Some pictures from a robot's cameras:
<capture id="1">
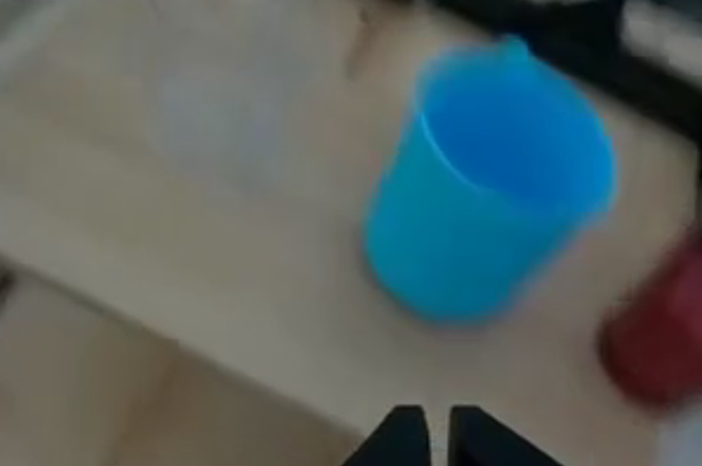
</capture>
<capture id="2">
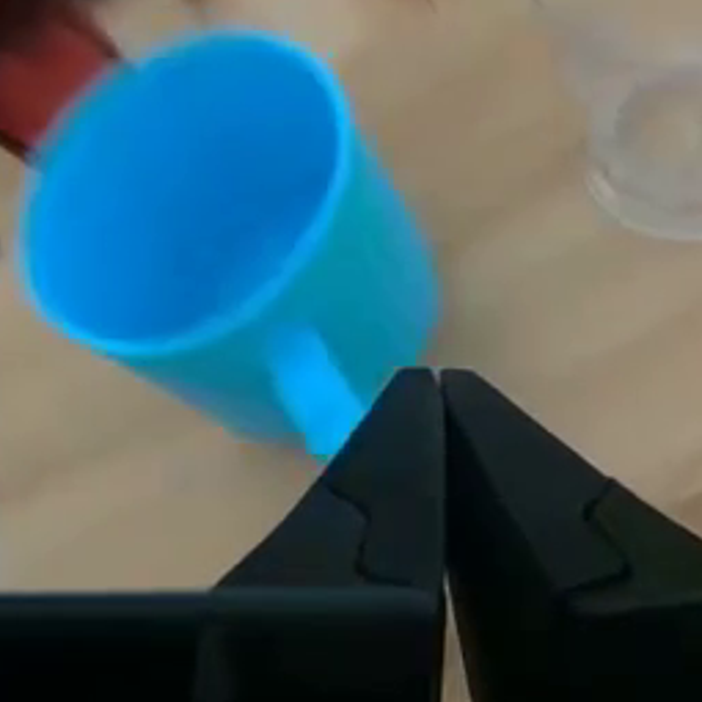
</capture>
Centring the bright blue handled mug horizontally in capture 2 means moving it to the right.
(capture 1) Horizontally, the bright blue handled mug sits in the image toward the right.
